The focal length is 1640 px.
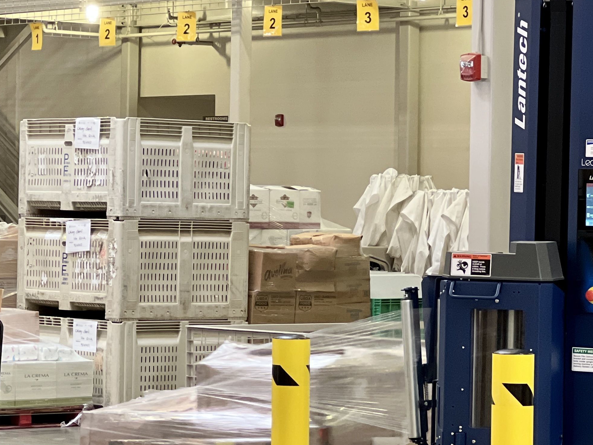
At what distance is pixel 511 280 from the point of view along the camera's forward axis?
568 centimetres

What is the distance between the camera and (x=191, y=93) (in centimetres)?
2157

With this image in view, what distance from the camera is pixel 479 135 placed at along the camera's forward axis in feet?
23.0

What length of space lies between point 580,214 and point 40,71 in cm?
1712

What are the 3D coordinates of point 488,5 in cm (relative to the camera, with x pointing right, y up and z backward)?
(81, 91, -700)

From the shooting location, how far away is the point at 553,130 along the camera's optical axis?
592cm

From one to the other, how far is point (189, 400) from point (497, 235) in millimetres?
1479

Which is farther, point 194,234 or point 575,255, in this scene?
point 194,234

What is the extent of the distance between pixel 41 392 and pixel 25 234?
4.41ft

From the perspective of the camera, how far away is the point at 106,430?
682cm

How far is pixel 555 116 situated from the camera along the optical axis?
5.91 meters

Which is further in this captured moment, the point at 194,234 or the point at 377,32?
the point at 377,32

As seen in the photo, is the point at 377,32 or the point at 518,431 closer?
the point at 518,431

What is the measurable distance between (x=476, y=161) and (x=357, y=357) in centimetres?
102

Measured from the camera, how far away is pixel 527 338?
564 cm

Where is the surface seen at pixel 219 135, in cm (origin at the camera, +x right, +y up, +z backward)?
(-55, 63, -1182)

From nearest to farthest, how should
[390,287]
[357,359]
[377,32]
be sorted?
[357,359] < [390,287] < [377,32]

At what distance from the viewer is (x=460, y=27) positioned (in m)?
18.3

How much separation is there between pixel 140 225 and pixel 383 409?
520 centimetres

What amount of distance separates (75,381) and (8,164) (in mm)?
10155

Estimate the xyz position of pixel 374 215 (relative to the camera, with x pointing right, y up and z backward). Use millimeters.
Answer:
(787, 68, -16595)

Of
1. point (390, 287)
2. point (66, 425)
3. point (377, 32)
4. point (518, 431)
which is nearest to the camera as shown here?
point (518, 431)

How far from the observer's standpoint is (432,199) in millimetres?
16211
